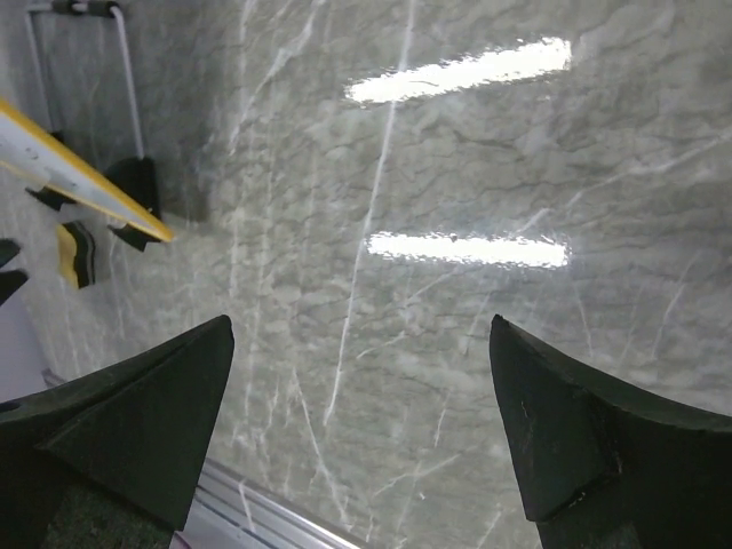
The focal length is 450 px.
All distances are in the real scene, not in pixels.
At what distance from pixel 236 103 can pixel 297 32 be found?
0.065 meters

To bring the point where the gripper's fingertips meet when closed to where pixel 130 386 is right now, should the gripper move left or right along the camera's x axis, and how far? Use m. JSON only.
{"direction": "left", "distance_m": 0.043}

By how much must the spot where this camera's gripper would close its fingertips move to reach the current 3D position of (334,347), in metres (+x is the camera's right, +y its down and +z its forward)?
(-0.021, 0.030, 0.145)

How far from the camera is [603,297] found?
18.7 centimetres

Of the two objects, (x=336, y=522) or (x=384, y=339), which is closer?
(x=384, y=339)

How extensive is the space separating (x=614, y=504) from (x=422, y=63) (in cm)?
18.2

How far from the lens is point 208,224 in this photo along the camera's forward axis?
328mm

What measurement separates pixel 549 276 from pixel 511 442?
94 millimetres

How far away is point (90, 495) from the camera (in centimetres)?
7.6

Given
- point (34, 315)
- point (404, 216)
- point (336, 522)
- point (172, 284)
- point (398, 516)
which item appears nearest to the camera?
point (404, 216)

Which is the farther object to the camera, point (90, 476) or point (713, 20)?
point (713, 20)

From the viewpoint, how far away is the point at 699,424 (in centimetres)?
6.2

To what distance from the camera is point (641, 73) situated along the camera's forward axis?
0.155m

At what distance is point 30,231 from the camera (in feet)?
1.794

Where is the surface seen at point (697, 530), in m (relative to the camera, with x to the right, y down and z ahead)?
(0.041, 0.033, 0.057)

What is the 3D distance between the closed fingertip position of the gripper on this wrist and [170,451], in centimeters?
6.6

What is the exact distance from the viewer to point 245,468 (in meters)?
0.426

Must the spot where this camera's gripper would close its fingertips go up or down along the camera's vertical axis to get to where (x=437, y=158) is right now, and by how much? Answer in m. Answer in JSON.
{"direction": "up", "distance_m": 0.071}

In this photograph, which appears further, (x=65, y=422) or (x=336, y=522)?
(x=336, y=522)

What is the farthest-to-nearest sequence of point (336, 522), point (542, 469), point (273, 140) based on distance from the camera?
point (336, 522), point (273, 140), point (542, 469)

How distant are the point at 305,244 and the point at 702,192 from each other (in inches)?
7.85

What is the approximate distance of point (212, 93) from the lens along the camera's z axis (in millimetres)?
281

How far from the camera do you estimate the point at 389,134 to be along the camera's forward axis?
0.219 metres

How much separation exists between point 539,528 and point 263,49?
0.252m

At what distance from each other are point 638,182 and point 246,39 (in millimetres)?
213

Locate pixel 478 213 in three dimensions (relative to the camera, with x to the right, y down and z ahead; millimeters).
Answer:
(47, -27, 206)

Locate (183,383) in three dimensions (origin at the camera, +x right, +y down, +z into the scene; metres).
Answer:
(-0.048, 0.028, 0.111)
